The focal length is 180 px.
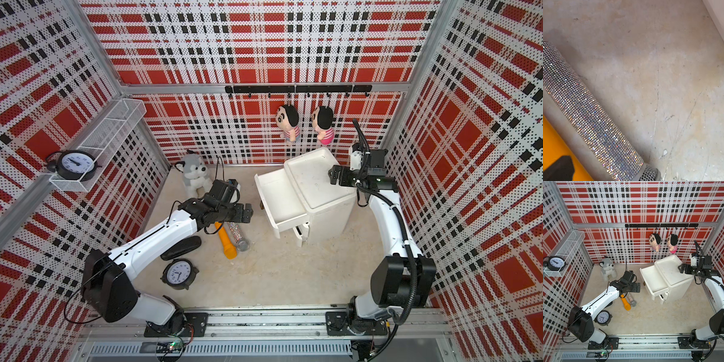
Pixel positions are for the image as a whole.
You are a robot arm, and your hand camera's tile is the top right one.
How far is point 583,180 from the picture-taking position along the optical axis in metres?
0.23

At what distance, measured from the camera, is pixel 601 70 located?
0.858 feet

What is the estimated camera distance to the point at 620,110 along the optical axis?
262 mm

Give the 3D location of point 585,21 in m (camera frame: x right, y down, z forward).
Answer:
(-0.068, -0.095, 0.262)

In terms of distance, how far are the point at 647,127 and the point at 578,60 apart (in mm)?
132

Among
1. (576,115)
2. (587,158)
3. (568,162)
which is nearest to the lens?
(568,162)

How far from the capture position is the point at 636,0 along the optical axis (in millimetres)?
265

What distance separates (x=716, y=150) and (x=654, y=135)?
0.10m

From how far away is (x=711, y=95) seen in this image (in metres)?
0.27

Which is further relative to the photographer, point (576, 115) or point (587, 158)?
point (587, 158)

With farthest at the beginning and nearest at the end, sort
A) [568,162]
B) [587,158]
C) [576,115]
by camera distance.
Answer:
[587,158] > [576,115] > [568,162]

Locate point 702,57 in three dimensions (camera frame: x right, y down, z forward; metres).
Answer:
(0.110, -0.049, 0.268)

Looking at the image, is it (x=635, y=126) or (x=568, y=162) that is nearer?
(x=568, y=162)

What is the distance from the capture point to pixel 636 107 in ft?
0.86

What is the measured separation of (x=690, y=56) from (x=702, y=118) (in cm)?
9.0

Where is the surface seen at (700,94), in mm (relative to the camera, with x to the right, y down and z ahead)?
(104, 6, 267)

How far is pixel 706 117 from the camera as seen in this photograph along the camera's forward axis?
26.7 centimetres

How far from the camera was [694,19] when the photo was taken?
0.27 m

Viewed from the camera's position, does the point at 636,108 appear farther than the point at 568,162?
Yes

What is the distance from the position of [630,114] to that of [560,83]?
98 millimetres

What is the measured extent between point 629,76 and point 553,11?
0.456 feet

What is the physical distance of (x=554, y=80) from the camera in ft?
0.74

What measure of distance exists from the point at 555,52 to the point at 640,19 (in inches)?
4.93
